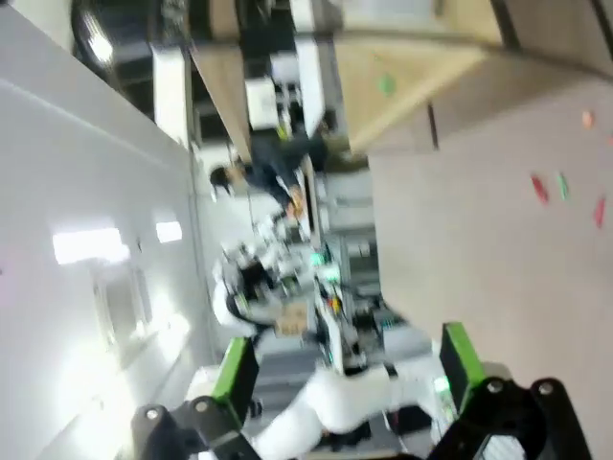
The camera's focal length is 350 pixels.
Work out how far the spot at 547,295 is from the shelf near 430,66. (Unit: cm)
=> 28.1 centimeters.
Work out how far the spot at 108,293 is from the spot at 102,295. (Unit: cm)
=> 11.3 centimeters.
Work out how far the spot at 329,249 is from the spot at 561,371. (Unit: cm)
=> 218.0 centimeters.
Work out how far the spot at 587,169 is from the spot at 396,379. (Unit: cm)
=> 67.5 centimeters.
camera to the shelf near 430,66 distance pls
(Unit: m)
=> 0.241 meters.
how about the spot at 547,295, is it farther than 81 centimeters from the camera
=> No.
